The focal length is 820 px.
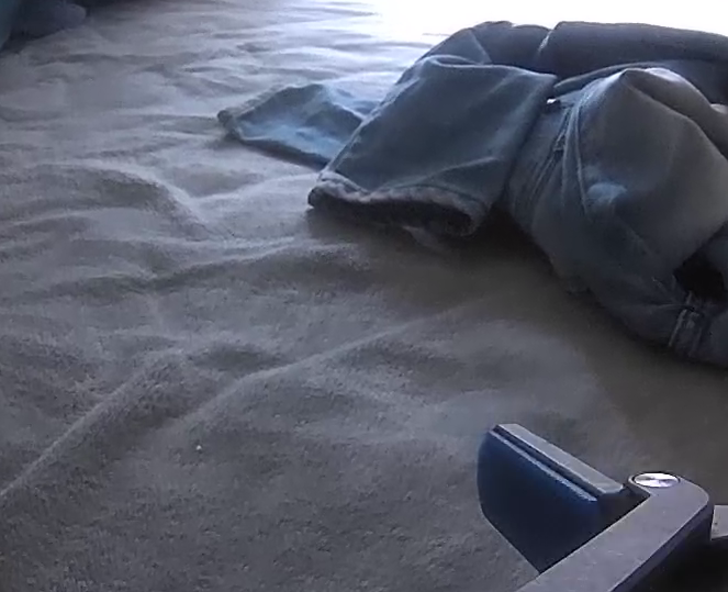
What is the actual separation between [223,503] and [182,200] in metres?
0.256

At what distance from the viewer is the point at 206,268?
1.309 ft

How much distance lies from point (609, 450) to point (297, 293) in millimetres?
166

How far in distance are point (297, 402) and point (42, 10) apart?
0.677 m

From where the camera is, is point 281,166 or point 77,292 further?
point 281,166

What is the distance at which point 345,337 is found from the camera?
360mm

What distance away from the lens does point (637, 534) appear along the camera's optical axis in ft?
0.290

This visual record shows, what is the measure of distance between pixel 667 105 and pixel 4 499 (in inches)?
12.87

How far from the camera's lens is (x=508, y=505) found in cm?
12.8

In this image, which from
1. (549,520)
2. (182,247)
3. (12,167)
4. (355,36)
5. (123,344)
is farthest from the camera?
(355,36)

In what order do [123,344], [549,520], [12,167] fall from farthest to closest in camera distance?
[12,167] → [123,344] → [549,520]

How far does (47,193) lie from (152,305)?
15.4 cm

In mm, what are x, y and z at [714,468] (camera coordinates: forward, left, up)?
(289, -136, -67)

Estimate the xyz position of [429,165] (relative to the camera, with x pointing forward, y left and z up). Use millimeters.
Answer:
(447, -37, 71)

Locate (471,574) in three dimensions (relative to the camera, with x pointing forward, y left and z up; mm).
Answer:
(243, -36, -86)

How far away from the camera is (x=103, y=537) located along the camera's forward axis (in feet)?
0.806

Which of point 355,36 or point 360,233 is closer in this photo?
point 360,233

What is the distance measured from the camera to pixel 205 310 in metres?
0.368

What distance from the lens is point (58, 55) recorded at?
758 mm

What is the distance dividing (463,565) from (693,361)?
16.5 centimetres

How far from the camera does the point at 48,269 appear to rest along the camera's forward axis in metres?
0.391

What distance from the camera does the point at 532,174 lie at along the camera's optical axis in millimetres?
413
